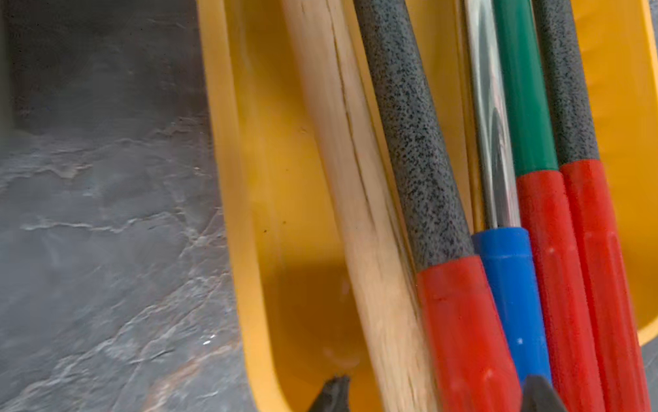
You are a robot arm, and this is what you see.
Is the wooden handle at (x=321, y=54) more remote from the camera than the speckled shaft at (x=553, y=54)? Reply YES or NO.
NO
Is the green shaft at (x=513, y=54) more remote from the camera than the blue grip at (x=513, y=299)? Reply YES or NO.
YES
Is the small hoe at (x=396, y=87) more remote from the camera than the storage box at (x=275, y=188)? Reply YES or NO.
NO
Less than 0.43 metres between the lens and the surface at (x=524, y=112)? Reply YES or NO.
YES
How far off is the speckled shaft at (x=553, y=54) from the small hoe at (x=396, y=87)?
Roughly 11.0 centimetres
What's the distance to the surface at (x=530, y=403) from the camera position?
Roughly 8.1 centimetres
